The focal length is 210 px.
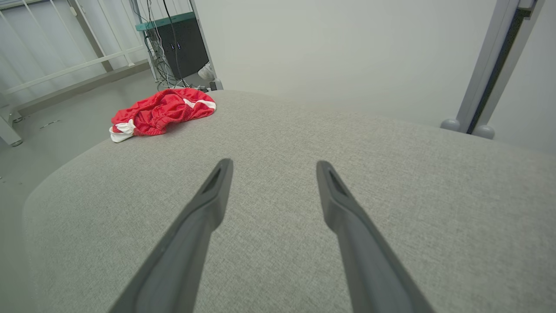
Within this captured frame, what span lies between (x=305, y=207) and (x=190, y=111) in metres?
0.329

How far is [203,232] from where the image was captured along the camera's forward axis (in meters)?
0.070

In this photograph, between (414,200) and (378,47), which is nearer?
(414,200)

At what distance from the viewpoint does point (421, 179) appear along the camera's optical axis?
229 millimetres

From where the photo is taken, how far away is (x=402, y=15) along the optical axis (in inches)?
18.83

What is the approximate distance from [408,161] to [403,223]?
9.8 centimetres

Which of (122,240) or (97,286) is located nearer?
(97,286)

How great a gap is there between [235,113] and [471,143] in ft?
1.277

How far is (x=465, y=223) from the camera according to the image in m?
0.181

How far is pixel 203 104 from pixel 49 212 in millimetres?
299

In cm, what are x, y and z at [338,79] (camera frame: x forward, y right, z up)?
(66.7, 19.4, 23.2)

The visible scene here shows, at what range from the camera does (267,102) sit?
0.480 m

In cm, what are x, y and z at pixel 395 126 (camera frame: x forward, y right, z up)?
(33.9, 19.1, 4.4)

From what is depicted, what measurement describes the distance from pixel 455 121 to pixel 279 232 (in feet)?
1.866

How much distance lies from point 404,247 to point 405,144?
161 mm

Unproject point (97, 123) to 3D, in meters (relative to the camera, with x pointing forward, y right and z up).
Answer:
(1.741, -1.506, 0.249)

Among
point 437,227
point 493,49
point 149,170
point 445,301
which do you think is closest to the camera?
point 445,301

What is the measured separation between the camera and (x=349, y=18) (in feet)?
1.820

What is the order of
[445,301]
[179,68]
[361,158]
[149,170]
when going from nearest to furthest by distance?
[445,301], [361,158], [149,170], [179,68]

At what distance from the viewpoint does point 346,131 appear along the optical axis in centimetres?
33.0

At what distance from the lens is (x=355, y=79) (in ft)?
2.071

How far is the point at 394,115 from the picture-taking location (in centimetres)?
61.0
